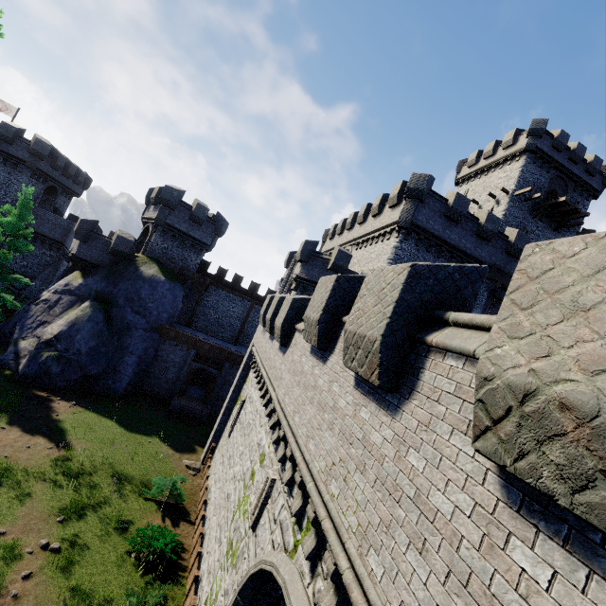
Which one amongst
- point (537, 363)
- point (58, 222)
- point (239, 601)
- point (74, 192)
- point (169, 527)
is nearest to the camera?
point (537, 363)

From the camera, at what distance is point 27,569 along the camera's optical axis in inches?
385

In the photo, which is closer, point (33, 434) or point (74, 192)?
point (33, 434)

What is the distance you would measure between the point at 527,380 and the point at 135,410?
25205 millimetres

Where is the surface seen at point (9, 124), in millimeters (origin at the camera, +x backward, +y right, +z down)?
(-30734, -29726, -18104)

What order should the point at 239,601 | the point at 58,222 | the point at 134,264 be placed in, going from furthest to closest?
the point at 58,222 > the point at 134,264 > the point at 239,601

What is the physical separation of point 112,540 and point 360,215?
92.2ft

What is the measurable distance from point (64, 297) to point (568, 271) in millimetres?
29200

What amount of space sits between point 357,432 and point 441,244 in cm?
2065

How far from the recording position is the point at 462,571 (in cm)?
249

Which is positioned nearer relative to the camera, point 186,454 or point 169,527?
point 169,527

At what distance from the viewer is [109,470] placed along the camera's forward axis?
1531 centimetres

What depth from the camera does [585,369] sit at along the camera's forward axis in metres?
1.82

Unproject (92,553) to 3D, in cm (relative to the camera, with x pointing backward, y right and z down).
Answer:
(-1111, -772, 918)

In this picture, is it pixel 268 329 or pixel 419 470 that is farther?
pixel 268 329

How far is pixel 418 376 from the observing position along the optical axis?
3.92m

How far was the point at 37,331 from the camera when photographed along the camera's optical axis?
21812 mm

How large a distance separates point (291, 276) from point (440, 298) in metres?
24.8

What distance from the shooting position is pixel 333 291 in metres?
7.12

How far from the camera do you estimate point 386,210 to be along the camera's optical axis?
2483cm

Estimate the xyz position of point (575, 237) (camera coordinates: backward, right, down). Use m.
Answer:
(-2.23, 2.01, -0.48)

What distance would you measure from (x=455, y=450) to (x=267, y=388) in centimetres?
956

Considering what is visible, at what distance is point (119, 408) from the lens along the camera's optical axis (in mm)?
21297
